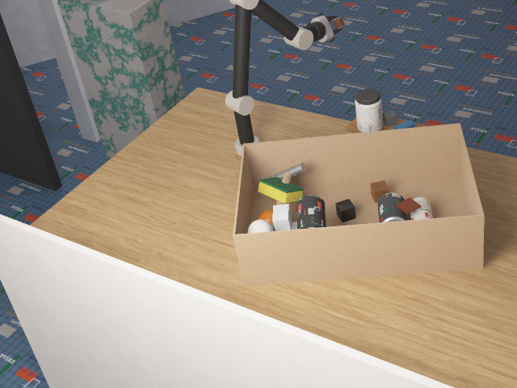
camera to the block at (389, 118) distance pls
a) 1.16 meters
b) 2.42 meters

b

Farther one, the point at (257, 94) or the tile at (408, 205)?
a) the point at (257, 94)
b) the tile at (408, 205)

a

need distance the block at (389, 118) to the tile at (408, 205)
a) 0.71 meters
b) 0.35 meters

b

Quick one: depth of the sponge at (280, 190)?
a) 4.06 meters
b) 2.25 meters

b

